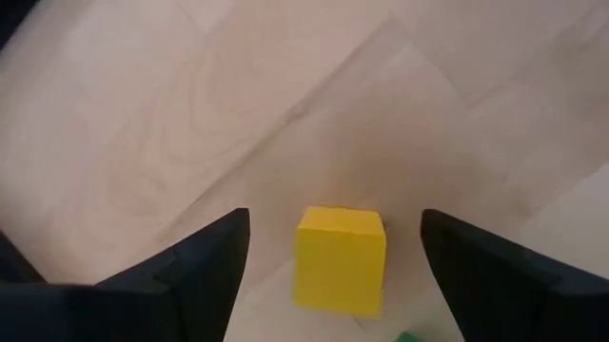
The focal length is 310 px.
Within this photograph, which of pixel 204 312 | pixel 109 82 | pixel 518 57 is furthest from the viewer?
pixel 109 82

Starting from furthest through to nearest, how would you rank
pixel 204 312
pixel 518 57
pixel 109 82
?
pixel 109 82
pixel 518 57
pixel 204 312

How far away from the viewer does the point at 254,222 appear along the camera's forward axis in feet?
0.440

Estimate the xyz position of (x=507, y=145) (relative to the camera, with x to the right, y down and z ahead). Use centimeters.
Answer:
(7.6, -1.1, 11.6)

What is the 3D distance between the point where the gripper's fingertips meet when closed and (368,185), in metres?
0.026

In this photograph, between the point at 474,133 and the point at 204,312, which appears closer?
the point at 204,312

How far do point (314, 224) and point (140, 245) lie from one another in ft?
0.302

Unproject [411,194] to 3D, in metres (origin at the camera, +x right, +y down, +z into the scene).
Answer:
(0.042, 0.008, 0.123)

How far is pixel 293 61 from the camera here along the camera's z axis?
123 mm

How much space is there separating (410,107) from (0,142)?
0.190m

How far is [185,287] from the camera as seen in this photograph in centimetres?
6.3

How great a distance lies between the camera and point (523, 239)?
0.391ft

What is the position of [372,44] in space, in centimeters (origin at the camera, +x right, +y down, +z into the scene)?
(2.5, -5.0, 11.8)

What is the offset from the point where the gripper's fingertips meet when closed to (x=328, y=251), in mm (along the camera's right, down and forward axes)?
(-3, 6, -11)

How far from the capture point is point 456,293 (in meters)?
0.086

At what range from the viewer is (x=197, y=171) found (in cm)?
13.5

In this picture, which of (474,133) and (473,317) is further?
(474,133)

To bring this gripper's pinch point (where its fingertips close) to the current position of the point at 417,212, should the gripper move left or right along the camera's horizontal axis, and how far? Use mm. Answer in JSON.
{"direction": "right", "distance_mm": 34}

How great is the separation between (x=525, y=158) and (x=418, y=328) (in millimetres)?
81

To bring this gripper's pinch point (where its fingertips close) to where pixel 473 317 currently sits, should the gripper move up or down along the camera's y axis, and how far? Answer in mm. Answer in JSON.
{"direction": "down", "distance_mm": 18}

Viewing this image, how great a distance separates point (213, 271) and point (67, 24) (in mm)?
135

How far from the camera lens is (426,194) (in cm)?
12.2

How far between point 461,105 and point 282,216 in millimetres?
83

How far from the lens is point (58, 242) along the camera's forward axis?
150 millimetres

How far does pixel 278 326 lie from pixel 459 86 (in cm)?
12.6

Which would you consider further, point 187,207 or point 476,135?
point 187,207

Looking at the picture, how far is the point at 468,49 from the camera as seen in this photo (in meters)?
0.113
